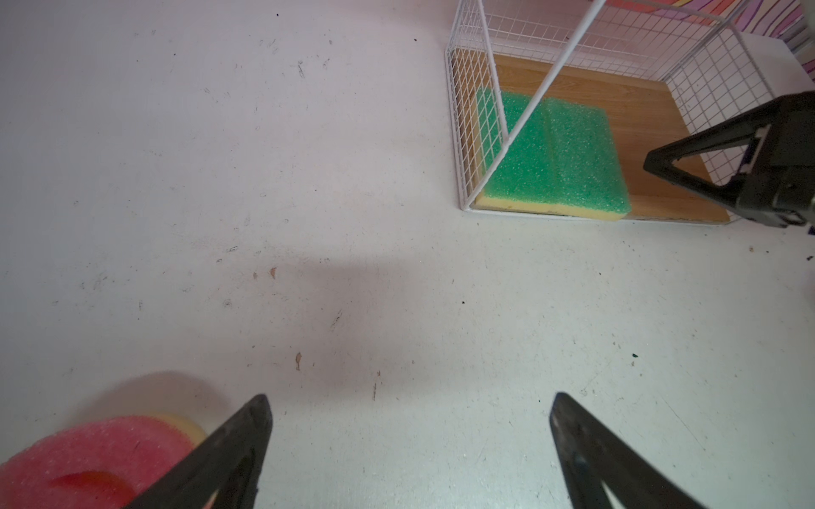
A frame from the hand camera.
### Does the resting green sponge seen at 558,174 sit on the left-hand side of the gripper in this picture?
Nope

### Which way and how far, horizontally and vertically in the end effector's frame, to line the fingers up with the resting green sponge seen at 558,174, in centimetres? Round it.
14 centimetres to the right, then 3 centimetres up

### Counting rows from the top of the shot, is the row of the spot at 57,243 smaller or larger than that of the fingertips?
Smaller

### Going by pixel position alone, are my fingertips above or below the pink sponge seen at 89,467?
Above

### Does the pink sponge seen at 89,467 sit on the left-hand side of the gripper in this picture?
Yep

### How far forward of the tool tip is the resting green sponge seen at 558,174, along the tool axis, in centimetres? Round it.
About 20 centimetres

